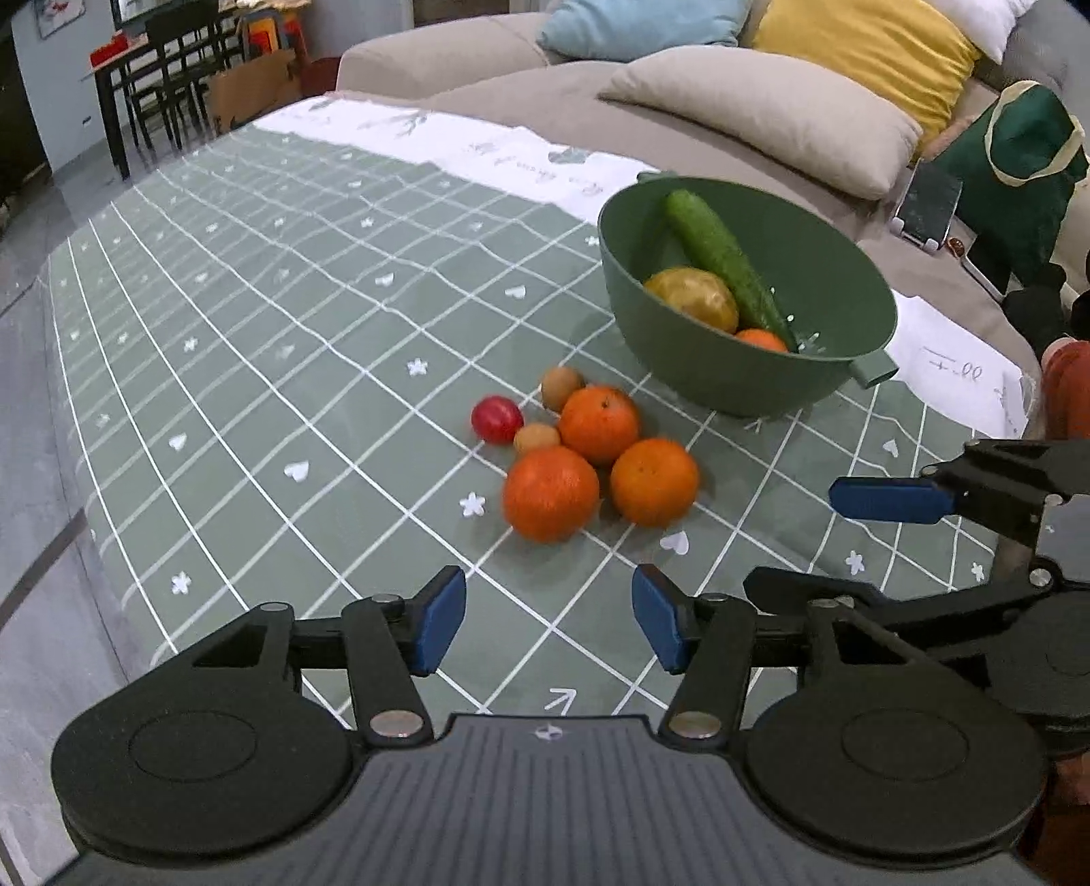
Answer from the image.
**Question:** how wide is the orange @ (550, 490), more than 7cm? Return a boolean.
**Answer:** False

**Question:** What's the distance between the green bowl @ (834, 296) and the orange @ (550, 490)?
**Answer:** Approximately 25.8cm

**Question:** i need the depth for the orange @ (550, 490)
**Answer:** Approximately 22.6cm

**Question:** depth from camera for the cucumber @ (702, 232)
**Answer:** Approximately 30.4cm

